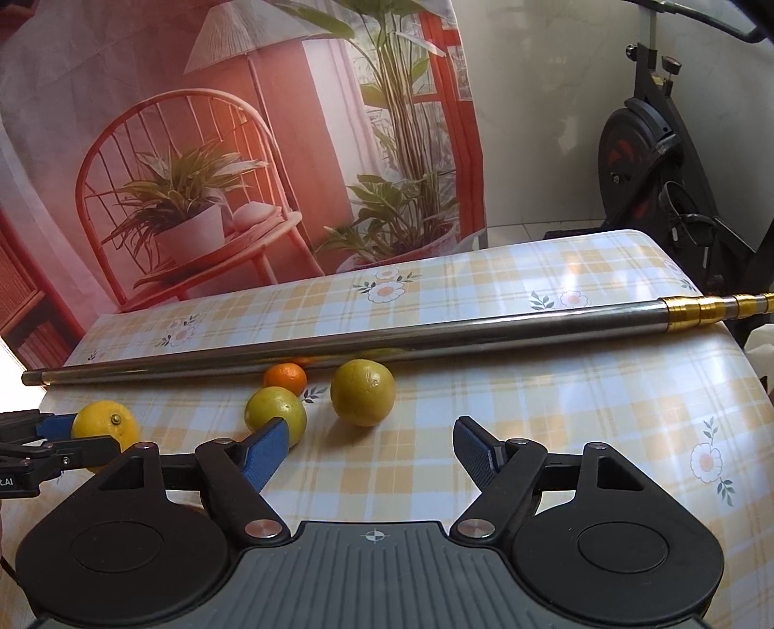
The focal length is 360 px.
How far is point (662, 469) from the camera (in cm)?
16.5
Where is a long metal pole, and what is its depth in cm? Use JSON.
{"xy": [673, 313], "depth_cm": 21.8}
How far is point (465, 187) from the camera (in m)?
0.840
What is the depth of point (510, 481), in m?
0.072
